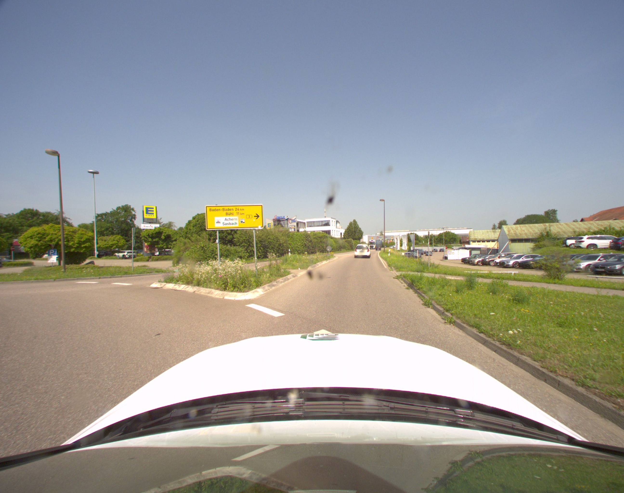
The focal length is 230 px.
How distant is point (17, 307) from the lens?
6.78 m

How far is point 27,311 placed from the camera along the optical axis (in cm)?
609

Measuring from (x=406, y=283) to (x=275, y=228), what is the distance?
25.3 meters

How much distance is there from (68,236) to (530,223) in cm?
7765

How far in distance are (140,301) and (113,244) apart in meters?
49.0

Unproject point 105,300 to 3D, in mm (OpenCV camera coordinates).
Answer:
(-6585, 1712, 7292)

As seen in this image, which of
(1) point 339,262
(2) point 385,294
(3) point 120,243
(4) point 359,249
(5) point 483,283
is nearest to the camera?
(2) point 385,294

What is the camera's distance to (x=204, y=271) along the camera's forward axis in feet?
32.0

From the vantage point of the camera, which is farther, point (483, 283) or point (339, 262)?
point (339, 262)

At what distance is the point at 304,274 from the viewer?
1208 cm

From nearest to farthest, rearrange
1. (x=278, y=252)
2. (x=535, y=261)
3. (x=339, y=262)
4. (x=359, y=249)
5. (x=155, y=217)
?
1. (x=535, y=261)
2. (x=339, y=262)
3. (x=359, y=249)
4. (x=278, y=252)
5. (x=155, y=217)

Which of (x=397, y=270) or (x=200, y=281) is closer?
(x=200, y=281)

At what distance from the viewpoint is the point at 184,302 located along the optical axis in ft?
21.8

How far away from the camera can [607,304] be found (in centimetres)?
631

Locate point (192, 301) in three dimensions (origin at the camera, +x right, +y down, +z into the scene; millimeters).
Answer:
(-3537, 1603, 6685)

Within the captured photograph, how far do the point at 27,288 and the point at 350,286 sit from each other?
48.3 ft

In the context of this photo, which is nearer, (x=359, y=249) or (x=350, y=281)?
(x=350, y=281)

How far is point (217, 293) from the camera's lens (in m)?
7.86

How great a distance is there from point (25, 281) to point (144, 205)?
84.3 feet

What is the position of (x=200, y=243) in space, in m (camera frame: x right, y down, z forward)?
(-10.38, -0.09, 20.96)

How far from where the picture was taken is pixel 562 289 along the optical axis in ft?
25.7

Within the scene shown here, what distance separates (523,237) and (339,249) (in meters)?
37.0

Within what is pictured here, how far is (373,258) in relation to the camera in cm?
2462
